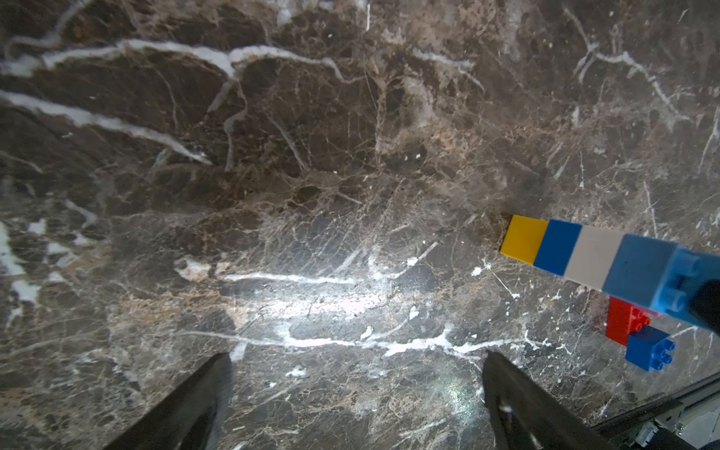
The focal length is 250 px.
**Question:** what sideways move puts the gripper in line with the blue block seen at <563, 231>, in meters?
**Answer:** 0.13m to the right

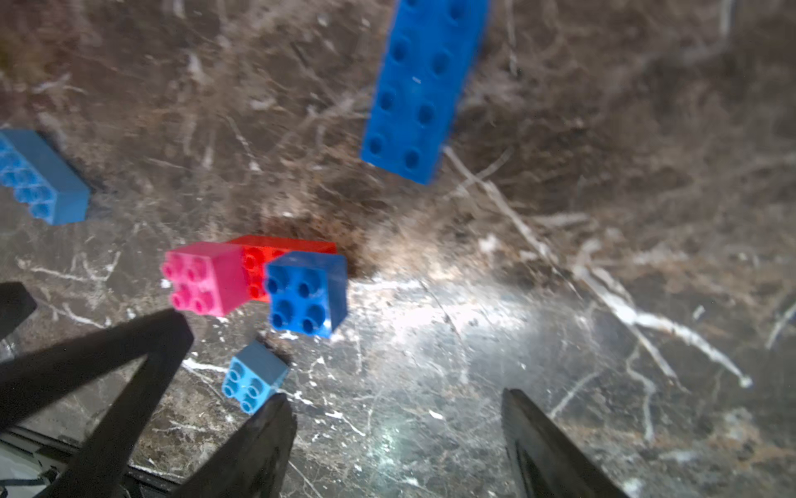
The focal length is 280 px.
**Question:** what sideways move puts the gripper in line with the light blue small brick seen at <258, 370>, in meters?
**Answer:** 0.09m to the left

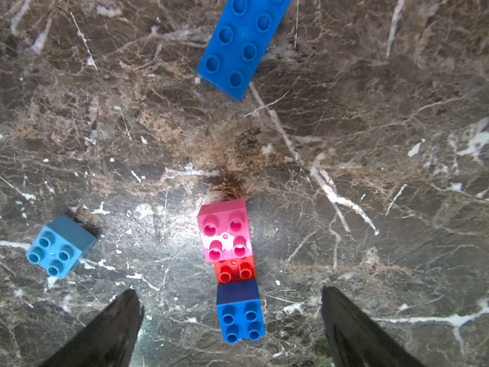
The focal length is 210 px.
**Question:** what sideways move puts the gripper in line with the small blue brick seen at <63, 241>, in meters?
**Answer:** 0.13m to the left

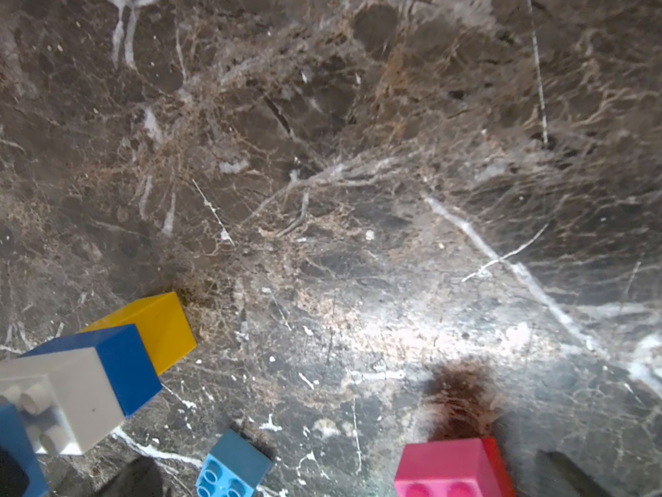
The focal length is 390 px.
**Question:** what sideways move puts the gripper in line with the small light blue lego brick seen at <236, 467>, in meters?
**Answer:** 0.06m to the left

